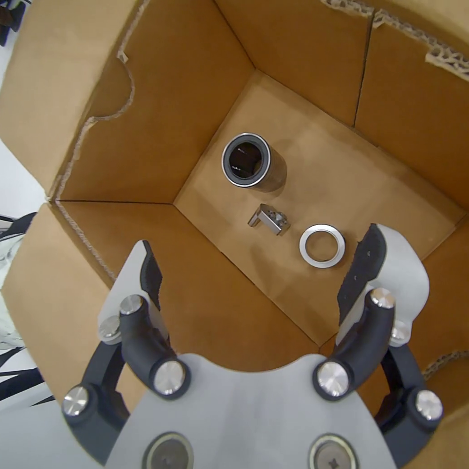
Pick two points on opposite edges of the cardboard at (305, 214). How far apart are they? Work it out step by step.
True size ≈ 21.7 cm
Edges: (253, 282), (363, 139)
Size in pixels = √((363 - 253)² + (282 - 139)²) = 180 px
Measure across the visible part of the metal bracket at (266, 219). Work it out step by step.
True size ≈ 4.2 cm
Edges: (254, 212), (285, 230)
Size in pixels = √((285 - 254)² + (230 - 212)²) = 36 px
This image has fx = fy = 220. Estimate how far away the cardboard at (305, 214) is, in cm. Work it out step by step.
Distance = focal length × true size / size in pixels = 220 × 21.7 / 180 = 26.5 cm
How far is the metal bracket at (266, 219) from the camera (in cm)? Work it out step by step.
Distance = focal length × true size / size in pixels = 220 × 4.2 / 36 = 25.7 cm
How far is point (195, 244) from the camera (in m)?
0.277
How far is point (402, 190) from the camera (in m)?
0.222
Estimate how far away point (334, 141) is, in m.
0.241
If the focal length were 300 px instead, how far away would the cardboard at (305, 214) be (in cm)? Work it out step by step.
Distance = focal length × true size / size in pixels = 300 × 21.7 / 180 = 36.2 cm
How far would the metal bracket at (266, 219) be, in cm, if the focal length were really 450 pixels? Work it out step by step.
Distance = focal length × true size / size in pixels = 450 × 4.2 / 36 = 52.5 cm
